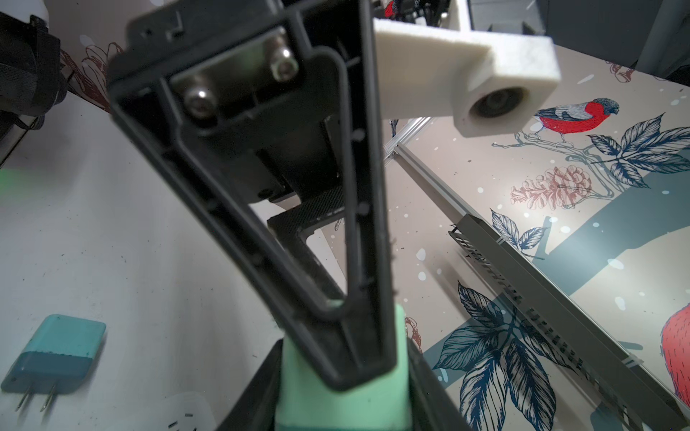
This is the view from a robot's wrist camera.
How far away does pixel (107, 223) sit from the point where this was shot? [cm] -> Maybe 31.0 centimetres.
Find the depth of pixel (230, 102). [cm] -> Pixel (230, 102) sits about 6.3 centimetres away.
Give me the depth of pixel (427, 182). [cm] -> I'd say 81.7 centimetres.
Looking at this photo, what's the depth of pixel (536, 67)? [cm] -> Close to 8.7 centimetres.
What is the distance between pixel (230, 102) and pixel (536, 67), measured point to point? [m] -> Around 0.104 metres.
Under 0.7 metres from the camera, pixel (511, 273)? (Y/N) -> Y
